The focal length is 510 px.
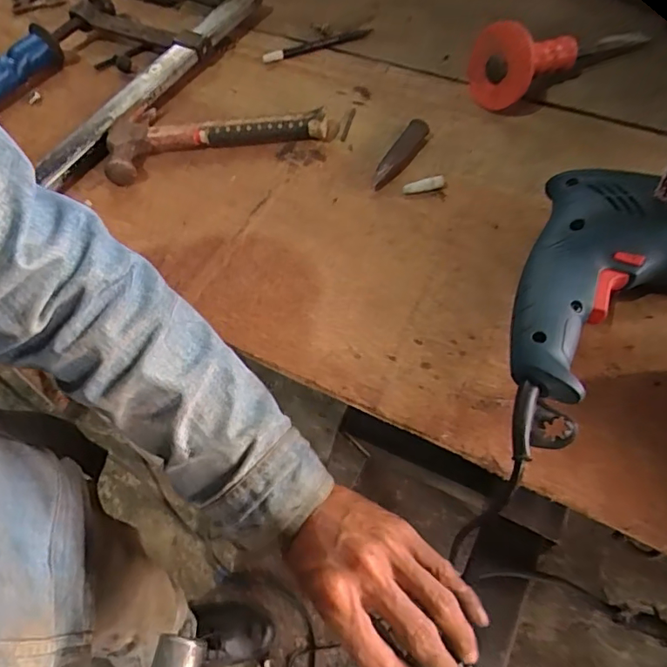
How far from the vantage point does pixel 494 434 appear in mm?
343

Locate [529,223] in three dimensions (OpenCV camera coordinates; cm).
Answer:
(16.8, -9.4, 44.0)

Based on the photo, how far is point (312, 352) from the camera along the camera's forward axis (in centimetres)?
37.9

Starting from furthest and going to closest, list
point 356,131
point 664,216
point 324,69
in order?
1. point 324,69
2. point 356,131
3. point 664,216

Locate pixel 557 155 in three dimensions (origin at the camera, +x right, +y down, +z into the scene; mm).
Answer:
(209, -166, 480)

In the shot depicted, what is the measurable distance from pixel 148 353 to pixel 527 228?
32.1cm

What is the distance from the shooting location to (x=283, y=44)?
0.597 meters

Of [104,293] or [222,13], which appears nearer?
[104,293]

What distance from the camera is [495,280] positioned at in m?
0.408

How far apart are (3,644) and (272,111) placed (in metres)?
0.467

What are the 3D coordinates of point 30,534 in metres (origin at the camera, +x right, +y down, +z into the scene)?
(-0.204, 0.135, 0.343)

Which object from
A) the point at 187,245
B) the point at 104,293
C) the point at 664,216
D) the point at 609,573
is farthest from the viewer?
the point at 609,573

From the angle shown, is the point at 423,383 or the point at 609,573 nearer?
the point at 423,383

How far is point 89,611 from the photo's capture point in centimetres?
37.3

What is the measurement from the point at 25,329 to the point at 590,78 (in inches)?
22.60

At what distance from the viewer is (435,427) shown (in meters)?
0.346

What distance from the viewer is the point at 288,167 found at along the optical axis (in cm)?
48.7

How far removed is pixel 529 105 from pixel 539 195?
11.9cm

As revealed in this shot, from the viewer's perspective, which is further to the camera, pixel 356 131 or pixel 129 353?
pixel 356 131

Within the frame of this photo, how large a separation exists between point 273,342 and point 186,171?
0.720ft

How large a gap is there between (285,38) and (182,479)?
1.667 feet

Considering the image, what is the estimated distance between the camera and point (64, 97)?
0.558m

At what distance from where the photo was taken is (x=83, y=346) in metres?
0.305
